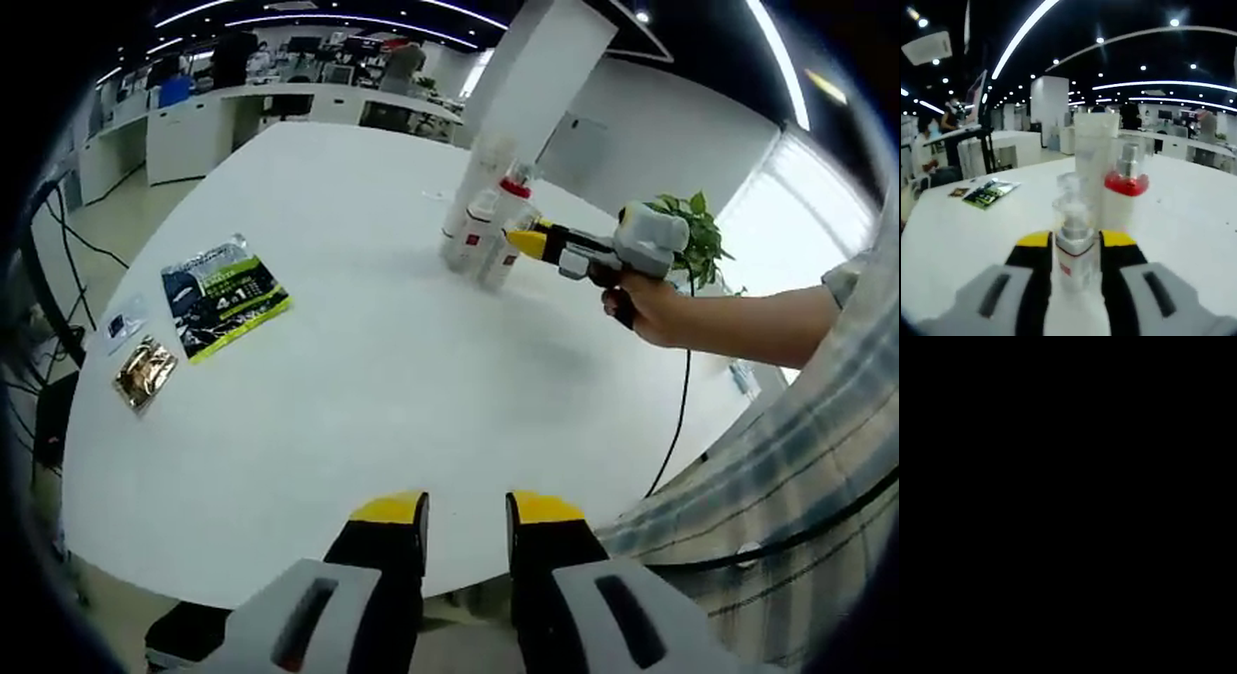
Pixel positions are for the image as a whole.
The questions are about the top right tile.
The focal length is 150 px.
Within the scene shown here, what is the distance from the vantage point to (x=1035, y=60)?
3.23 metres

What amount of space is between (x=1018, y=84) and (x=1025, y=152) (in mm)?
4328

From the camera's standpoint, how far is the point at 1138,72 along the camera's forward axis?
3.56 metres

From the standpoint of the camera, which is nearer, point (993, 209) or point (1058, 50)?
point (993, 209)

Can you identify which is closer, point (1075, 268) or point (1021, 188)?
point (1075, 268)

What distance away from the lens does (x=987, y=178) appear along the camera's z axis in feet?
1.53

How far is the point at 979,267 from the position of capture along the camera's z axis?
143 mm

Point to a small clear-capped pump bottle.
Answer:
[1075, 241]

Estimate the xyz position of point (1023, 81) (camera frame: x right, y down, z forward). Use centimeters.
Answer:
(-173.1, -322.7, 462.2)

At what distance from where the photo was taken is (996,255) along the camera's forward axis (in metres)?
0.17

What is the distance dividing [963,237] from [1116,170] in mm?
275

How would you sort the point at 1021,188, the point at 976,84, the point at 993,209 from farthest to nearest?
the point at 976,84
the point at 1021,188
the point at 993,209

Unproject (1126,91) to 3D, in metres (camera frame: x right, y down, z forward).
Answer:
(2.229, -3.011, 4.850)

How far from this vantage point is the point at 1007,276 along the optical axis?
49 mm

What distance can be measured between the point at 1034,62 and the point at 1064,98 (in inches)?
65.64

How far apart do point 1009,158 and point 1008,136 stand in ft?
1.25

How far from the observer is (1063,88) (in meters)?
4.46

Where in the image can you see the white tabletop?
(1202, 224)

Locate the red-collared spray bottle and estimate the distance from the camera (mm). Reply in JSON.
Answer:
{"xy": [1125, 189], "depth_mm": 115}

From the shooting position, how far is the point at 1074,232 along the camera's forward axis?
9.5cm
